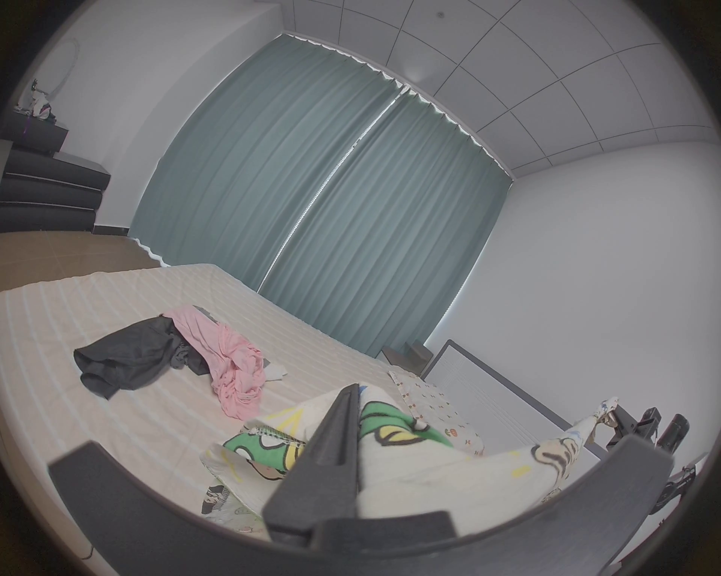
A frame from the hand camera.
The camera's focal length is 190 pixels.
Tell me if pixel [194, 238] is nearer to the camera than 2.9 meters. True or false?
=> True.
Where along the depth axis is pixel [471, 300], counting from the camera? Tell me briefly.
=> Roughly 1.63 meters from the viewpoint.
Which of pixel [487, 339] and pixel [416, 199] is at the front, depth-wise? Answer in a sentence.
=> The nearer one is pixel [487, 339].
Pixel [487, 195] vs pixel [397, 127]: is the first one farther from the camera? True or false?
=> True.
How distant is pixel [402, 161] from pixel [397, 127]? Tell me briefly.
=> approx 0.38 meters
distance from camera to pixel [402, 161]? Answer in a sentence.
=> It's about 1.57 meters away.
